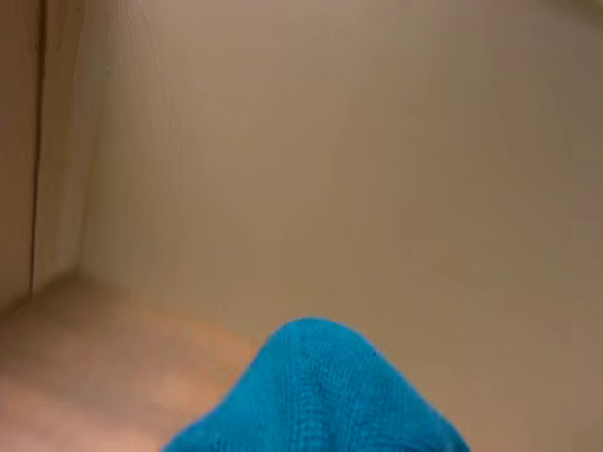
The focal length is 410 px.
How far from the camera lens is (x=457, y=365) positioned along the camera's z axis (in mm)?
758

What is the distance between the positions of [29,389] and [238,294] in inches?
14.31

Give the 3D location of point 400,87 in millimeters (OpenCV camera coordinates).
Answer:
(149, -208, 602)

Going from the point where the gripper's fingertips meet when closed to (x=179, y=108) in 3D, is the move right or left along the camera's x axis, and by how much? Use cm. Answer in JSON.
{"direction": "left", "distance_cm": 21.5}

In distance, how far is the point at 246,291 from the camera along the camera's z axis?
0.826m

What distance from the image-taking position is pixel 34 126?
0.679m

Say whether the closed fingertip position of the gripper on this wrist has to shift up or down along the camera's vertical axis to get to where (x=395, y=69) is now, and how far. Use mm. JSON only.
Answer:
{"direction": "up", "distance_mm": 266}

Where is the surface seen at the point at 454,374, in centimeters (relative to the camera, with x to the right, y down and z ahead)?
(29.7, 28.9, 76.7)

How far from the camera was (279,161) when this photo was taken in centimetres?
70.3

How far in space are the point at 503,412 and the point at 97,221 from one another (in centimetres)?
89.5

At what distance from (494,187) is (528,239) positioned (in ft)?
0.347

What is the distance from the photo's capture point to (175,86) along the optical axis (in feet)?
2.305

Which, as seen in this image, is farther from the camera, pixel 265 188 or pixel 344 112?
pixel 265 188

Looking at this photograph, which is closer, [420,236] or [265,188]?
[420,236]

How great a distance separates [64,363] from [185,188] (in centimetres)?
36.3

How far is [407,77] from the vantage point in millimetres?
594

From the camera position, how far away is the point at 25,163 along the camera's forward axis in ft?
2.280

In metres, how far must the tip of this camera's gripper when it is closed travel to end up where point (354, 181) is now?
0.601

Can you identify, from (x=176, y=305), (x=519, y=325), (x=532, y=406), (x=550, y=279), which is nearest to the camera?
(x=550, y=279)

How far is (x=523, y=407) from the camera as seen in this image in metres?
0.753

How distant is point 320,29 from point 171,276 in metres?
0.557

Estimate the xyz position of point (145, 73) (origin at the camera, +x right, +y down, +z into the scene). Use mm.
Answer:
(-263, -259, 709)

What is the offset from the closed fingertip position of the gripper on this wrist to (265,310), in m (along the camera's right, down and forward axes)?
(-0.076, 0.137, 0.737)

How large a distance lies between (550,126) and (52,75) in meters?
0.768

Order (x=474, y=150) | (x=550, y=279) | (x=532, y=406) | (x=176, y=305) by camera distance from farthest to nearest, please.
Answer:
(x=176, y=305)
(x=532, y=406)
(x=550, y=279)
(x=474, y=150)

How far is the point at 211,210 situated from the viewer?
2.547 ft

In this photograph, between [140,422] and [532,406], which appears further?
[532,406]
